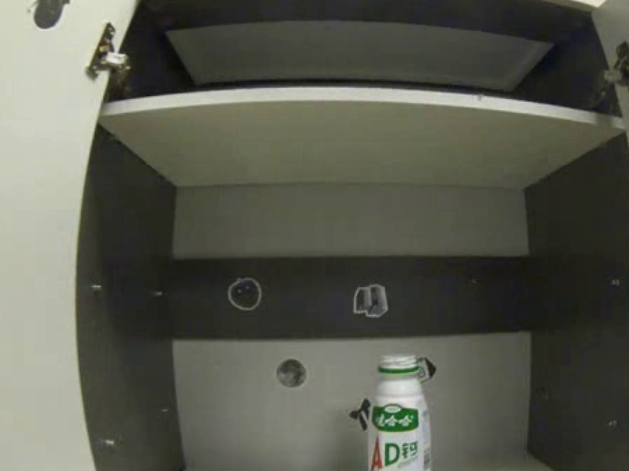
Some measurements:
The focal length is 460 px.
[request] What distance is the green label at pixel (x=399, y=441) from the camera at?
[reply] 14.5 inches
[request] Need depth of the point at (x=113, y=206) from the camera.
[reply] 16.6 inches
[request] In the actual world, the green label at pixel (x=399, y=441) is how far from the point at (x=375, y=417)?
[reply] 1.4 inches
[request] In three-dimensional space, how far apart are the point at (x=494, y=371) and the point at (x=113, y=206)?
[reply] 20.7 inches
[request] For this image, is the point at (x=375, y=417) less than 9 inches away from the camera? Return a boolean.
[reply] false
